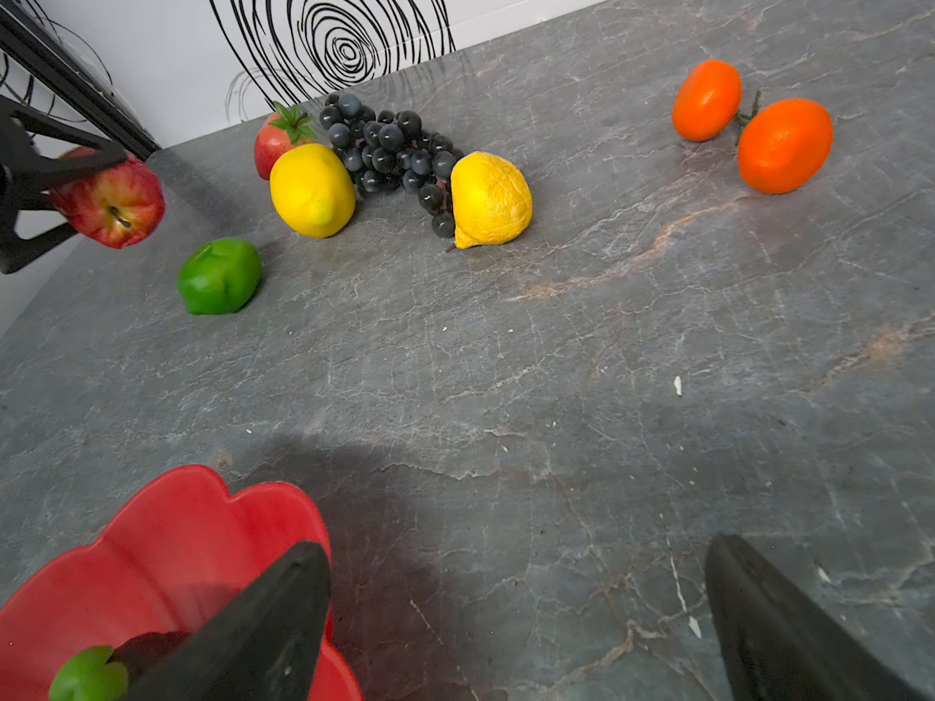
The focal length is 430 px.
how much left or right till im lined up with the red apple at (110, 204)
(Unit: centimetres) Number only. Count right as positive. Answer: -31
Measure the sideways offset of the red scalloped fruit bowl at (188, 543) from the jaws. (Unit: centimetres) Number only. Positive means right. Answer: -17
Tell me the distance between the camera and the red apple at (110, 204). (Unit: centimetres) Number only. Answer: 33
Along the viewing direction, how far away is the red scalloped fruit bowl at (188, 543)? (Unit: centimetres) Number only. Answer: 22
